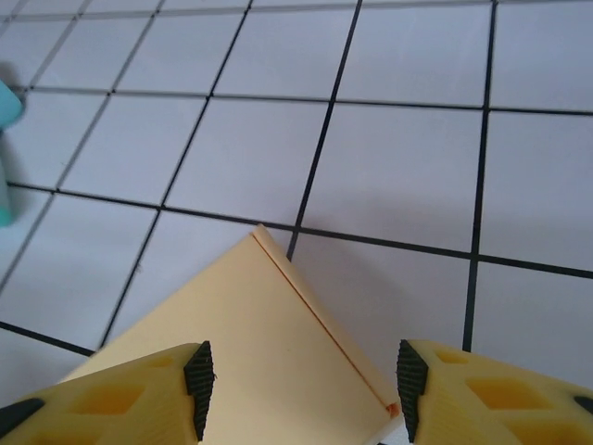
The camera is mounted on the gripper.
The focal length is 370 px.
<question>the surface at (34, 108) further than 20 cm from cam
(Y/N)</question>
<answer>Y</answer>
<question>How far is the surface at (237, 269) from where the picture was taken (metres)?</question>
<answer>0.177 m</answer>
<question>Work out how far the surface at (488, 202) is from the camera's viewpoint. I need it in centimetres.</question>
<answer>20.3 cm</answer>
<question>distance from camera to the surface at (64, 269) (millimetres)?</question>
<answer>249 mm</answer>
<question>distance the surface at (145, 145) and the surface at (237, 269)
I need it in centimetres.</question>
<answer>16.1 cm</answer>
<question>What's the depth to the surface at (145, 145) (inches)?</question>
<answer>11.1 in</answer>
